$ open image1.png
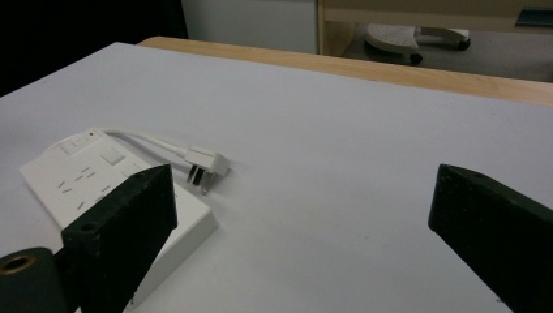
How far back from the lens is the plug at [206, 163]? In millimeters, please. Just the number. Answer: 254
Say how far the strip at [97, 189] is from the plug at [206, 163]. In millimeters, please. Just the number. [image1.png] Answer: 101
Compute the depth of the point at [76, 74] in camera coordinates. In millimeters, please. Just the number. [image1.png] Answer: 514
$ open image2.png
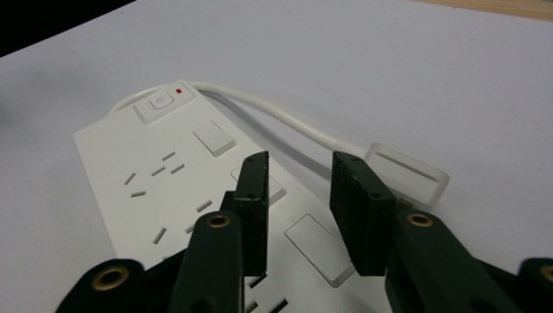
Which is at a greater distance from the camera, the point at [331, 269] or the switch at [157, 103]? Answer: switch at [157, 103]
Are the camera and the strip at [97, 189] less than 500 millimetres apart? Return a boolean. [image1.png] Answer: true
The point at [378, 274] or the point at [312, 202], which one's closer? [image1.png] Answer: point at [378, 274]
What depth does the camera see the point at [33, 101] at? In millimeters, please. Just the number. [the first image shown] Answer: 455
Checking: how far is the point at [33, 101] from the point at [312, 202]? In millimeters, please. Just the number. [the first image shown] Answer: 490
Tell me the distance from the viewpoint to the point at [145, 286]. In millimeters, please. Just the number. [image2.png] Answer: 59
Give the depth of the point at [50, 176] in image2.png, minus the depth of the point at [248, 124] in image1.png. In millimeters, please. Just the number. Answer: -145
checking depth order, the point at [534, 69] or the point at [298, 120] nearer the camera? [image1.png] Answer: point at [298, 120]
